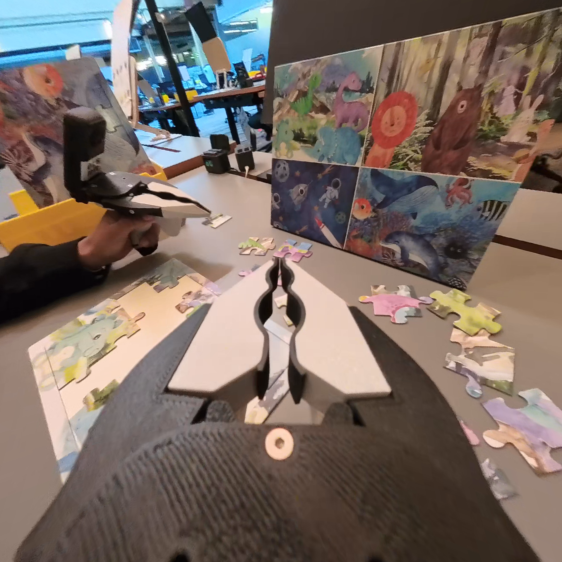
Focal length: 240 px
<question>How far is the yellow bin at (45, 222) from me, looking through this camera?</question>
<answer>396 millimeters.</answer>
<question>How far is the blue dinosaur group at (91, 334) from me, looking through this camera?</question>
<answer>302 millimeters.</answer>
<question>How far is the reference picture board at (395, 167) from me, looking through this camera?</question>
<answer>265 millimeters.</answer>
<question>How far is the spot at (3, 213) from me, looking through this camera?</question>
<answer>670 millimeters.</answer>
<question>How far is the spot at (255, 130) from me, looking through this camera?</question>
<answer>3005 millimeters.</answer>
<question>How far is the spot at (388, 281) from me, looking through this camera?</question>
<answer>290 millimeters.</answer>
